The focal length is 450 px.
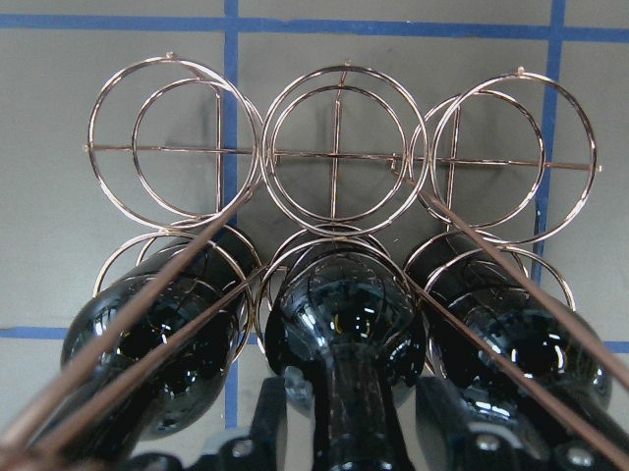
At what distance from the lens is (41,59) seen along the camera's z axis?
1.088 ft

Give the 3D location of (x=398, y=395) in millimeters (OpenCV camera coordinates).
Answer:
(32, 67, 185)

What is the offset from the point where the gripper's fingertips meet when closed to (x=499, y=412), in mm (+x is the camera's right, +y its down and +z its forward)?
(64, 15, 30)

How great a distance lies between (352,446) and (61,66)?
1.125ft

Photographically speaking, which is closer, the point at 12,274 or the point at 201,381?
the point at 201,381

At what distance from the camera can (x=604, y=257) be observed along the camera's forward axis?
35.3 centimetres

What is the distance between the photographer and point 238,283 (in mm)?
241

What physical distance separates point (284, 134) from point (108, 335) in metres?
0.20

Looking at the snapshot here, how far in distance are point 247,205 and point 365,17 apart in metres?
0.16

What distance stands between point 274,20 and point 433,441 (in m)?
0.30

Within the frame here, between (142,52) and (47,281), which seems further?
(47,281)

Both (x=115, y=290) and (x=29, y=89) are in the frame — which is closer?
(x=115, y=290)

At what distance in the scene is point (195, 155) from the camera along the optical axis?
34.2 cm

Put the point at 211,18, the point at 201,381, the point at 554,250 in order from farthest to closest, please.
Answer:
the point at 554,250 → the point at 211,18 → the point at 201,381

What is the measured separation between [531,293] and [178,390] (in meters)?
0.16

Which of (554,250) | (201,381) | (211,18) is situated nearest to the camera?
(201,381)

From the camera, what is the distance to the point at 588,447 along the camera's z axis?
0.355 feet

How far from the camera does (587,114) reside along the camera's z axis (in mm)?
336

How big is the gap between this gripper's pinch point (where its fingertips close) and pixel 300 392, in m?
0.03

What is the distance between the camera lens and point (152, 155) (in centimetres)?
34.2

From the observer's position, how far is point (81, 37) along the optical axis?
12.95 inches

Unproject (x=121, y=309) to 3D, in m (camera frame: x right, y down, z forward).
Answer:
(-0.084, 0.033, 0.191)

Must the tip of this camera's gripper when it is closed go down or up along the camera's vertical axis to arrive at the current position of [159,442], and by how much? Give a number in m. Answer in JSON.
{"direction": "down", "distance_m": 0.115}

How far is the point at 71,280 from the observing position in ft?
1.17

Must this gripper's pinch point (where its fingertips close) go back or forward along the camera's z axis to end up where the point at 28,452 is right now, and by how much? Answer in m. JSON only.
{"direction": "back", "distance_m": 0.040}

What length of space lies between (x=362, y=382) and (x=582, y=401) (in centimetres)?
8.3

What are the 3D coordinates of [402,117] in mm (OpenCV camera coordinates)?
(61, -85, 336)
